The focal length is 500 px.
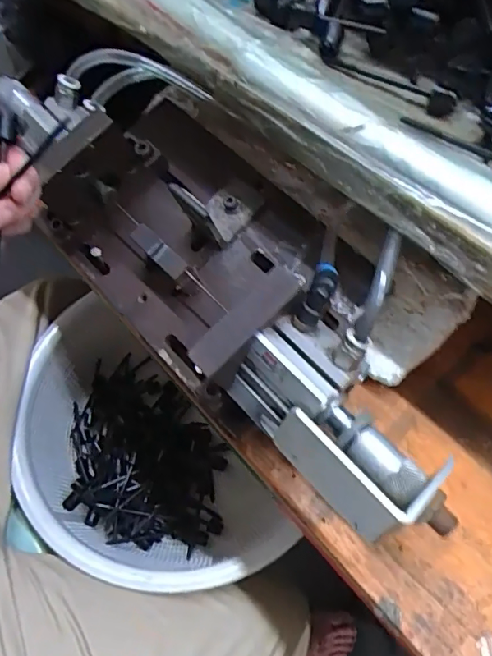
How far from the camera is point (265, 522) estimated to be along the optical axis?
58.8cm

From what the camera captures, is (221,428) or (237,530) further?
(237,530)

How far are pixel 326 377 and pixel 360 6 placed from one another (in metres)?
0.232

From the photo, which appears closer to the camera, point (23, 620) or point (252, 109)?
point (252, 109)

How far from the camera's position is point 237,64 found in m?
0.307

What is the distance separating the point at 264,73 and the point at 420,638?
341 mm

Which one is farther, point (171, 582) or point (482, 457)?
point (171, 582)

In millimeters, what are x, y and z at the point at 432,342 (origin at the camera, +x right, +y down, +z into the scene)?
(127, 10, 340)

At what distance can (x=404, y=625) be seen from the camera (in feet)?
0.959

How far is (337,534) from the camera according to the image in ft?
1.031

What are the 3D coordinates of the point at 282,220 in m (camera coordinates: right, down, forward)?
(0.026, -0.078, 0.365)

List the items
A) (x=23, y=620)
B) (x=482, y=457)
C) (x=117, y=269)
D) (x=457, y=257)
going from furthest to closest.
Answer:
(x=23, y=620), (x=117, y=269), (x=482, y=457), (x=457, y=257)

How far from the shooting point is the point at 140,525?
55.5 cm

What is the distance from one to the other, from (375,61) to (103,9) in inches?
7.63

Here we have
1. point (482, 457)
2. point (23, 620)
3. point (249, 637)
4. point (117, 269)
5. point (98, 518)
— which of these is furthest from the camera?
point (98, 518)

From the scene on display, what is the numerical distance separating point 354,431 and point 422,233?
0.113m

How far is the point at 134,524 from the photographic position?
552 millimetres

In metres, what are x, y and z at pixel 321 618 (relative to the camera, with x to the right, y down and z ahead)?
(0.129, 0.497, 0.860)

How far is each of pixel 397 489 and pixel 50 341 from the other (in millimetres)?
454

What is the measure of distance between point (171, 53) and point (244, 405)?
0.768ft

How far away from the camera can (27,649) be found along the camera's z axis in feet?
1.329

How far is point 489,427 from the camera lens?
347 millimetres

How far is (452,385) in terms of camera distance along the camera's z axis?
363 mm
